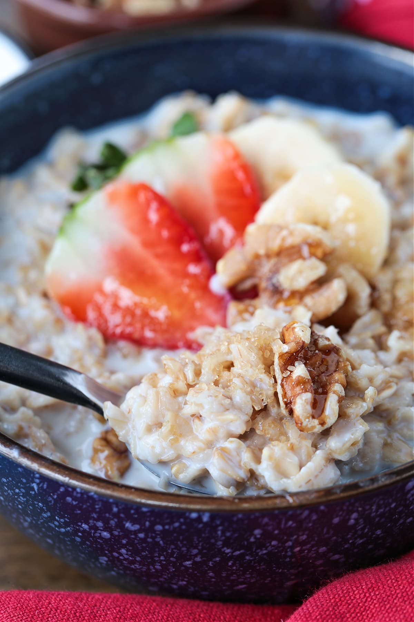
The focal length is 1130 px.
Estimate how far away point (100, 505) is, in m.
0.209
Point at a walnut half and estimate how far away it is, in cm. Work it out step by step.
Pixel: (284, 269)
Endpoints: (223, 257), (344, 282)
Size in pixels = sqrt((344 - 223)^2 + (282 - 257)^2) = 124 px
Actual size ≈ 2.8 cm
Depth = focal length * actual size / size in pixels = 1130 * 2.8 / 124 = 25.5 cm
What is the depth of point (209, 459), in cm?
21.9
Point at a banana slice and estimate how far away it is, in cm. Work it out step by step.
Pixel: (337, 211)
Endpoints: (284, 185), (388, 239)
Size in pixels = sqrt((388 - 284)^2 + (239 - 185)^2) = 117 px
Actual size ≈ 2.8 cm
Depth = focal length * actual size / size in pixels = 1130 * 2.8 / 117 = 27.0 cm
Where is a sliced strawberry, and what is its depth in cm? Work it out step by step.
Pixel: (133, 269)
Endpoints: (66, 216), (214, 324)
Size in pixels = sqrt((214 - 66)^2 + (324 - 216)^2) = 183 px
Actual size ≈ 4.4 cm
Depth = focal length * actual size / size in pixels = 1130 * 4.4 / 183 = 27.2 cm
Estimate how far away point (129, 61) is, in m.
0.320
